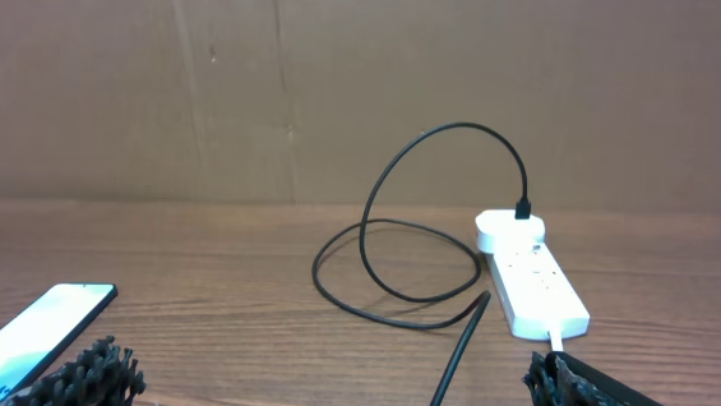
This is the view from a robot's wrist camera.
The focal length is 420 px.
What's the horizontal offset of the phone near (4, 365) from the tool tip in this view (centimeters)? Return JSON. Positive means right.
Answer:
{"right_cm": -28.9}
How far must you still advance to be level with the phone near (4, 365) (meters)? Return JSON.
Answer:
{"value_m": 0.194}
